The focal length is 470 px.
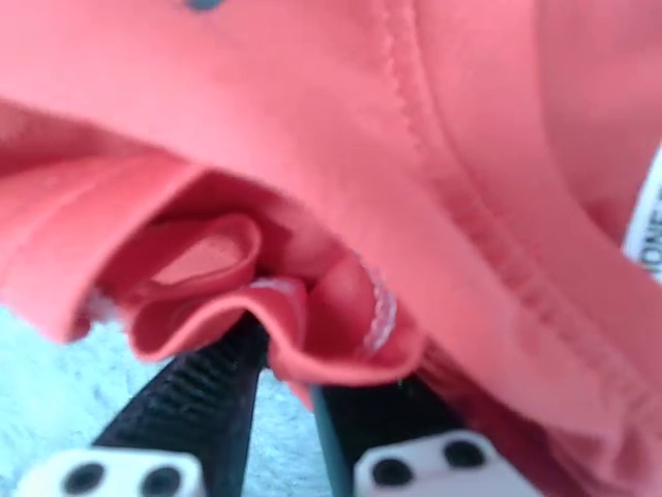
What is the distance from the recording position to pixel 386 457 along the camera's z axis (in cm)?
7.4

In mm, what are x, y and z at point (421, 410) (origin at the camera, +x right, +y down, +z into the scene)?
(18, 31, 87)

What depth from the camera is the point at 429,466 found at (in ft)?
0.240

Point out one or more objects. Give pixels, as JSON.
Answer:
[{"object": "red shirt", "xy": [311, 155]}]

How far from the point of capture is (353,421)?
8.6cm

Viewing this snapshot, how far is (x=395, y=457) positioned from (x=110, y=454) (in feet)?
0.147

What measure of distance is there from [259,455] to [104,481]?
3.27 inches

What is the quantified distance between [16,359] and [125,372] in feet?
0.114

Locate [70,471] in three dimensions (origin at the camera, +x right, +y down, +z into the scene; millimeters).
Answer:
(-39, 35, 71)

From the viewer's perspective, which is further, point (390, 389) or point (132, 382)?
point (132, 382)

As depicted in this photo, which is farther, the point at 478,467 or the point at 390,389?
the point at 390,389

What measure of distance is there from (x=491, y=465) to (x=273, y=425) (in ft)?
0.260

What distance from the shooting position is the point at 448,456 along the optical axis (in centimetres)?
7.5

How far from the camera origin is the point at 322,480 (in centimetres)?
14.6

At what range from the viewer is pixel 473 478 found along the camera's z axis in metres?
0.071

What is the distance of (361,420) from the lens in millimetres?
86

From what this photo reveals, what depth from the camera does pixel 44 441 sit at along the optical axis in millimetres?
157
